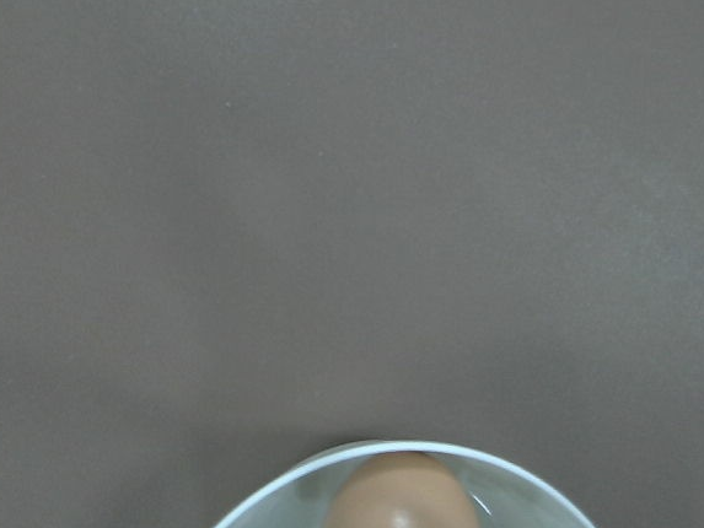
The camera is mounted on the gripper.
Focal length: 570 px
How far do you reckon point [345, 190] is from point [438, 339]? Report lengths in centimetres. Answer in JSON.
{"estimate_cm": 5.5}
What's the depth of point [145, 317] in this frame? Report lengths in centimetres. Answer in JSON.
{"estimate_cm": 17.1}
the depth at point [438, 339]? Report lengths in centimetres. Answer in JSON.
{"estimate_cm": 17.9}
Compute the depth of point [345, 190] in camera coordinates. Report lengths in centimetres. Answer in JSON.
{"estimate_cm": 17.8}
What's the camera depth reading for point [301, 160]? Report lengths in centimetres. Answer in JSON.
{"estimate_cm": 17.7}
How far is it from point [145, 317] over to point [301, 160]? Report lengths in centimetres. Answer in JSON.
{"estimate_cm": 6.7}
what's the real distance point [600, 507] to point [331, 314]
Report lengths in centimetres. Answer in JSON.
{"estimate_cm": 10.6}
